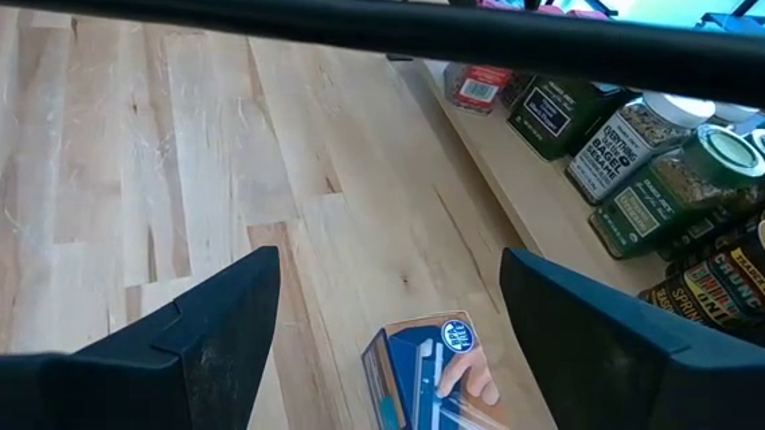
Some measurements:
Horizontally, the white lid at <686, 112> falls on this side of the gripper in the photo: right
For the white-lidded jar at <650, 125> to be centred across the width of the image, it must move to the left.
